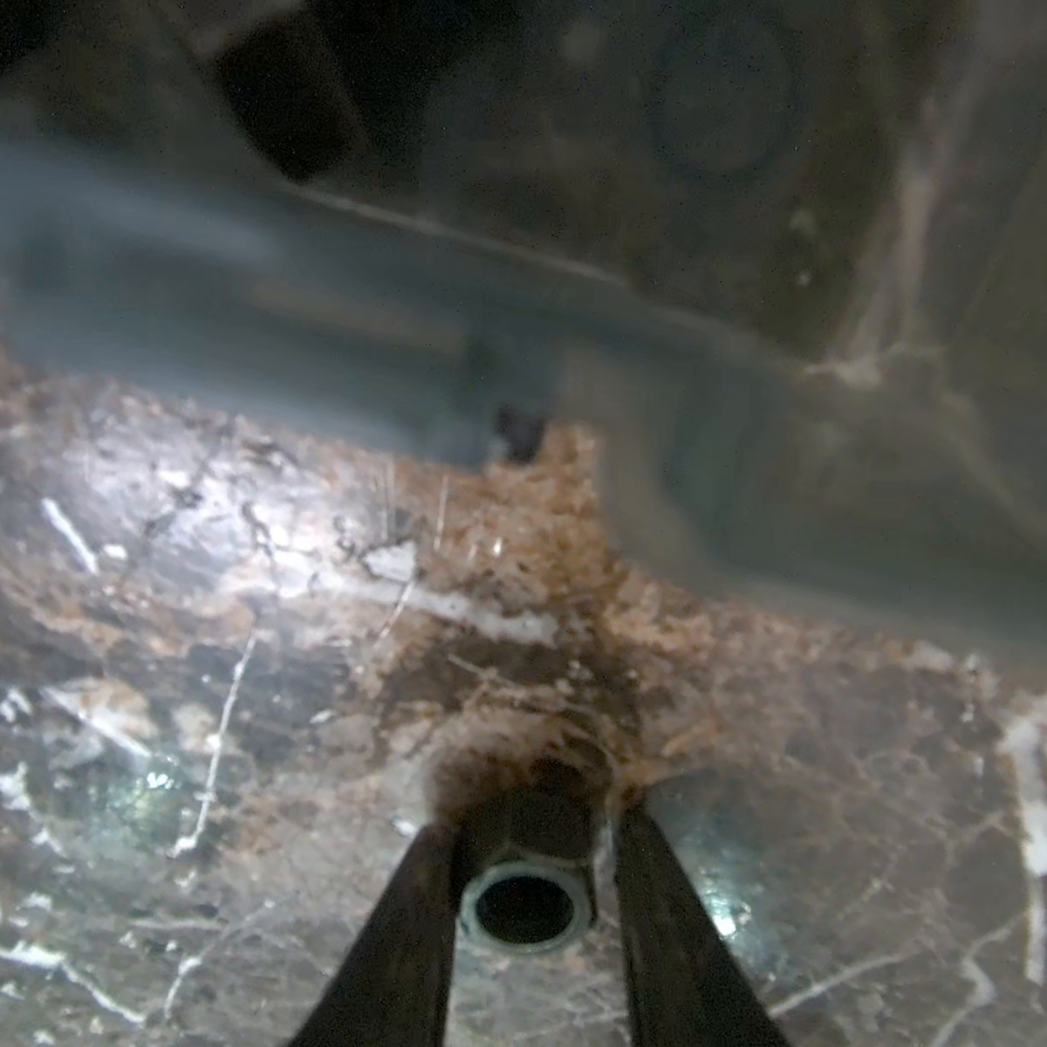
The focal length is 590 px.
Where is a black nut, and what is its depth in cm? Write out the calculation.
Position in the image: (530, 834)
Edge pixels: (457, 872), (592, 870)
Span in pixels = √((592 − 457)² + (872 − 870)²) = 135 px
Physical span ≈ 2.0 cm
Depth = focal length × physical span ÷ span in pixels = 590 × 2.0 ÷ 135 = 8.7 cm
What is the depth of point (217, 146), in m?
0.060
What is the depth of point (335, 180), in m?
0.061
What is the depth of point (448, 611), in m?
0.082
